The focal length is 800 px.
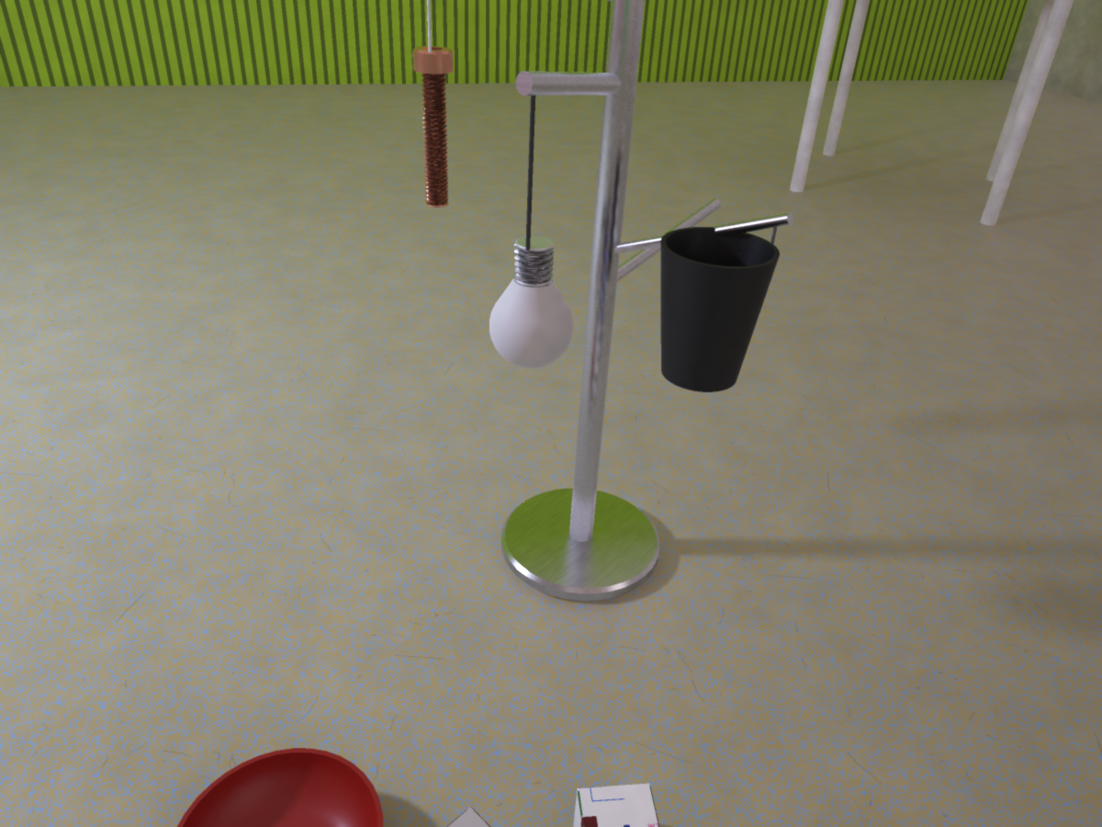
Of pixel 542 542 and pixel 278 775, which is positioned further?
pixel 542 542

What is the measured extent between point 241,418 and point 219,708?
38.3 cm

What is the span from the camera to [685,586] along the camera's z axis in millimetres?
680

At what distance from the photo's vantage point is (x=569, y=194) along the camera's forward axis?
64.10 inches

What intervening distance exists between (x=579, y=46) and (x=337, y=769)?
2.624m

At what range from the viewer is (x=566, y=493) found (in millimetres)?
759

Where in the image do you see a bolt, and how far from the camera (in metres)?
(434,119), 0.643 metres

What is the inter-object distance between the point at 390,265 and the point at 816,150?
130.8cm

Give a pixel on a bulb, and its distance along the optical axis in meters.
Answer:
(532,310), 0.517 meters

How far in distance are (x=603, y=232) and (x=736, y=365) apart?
0.137 metres

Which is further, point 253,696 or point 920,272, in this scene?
point 920,272

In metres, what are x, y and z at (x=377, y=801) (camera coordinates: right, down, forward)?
(-0.102, 0.228, 0.471)

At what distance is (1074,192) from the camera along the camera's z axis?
72.06 inches

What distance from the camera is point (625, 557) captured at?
68.7 centimetres

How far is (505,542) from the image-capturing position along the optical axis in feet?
2.284

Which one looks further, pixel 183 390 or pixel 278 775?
pixel 183 390

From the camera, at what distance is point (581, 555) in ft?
2.252

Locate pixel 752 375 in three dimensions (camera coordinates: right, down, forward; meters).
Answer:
(0.253, -0.048, 1.007)

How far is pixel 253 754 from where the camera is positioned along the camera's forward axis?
1.728 feet
